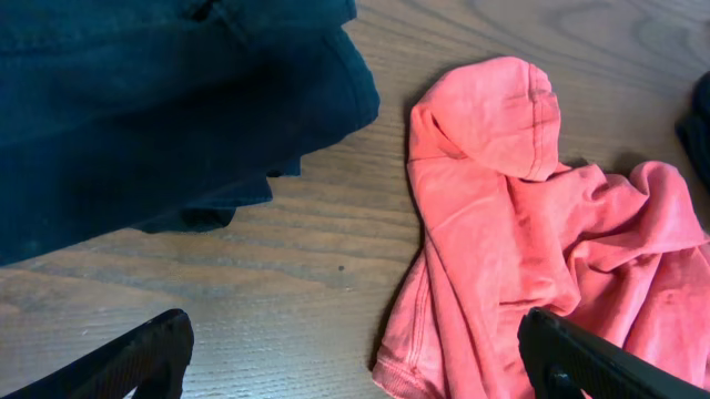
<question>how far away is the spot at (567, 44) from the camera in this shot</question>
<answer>14.4 inches</answer>
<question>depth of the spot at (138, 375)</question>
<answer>2.9 inches</answer>
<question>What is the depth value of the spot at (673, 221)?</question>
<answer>12.8 inches</answer>
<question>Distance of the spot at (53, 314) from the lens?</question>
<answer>7.3 inches</answer>
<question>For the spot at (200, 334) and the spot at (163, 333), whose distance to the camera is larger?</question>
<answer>The spot at (200, 334)</answer>
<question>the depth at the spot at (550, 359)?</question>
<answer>3.2 inches</answer>
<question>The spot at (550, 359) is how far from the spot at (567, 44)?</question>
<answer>15.2 inches</answer>
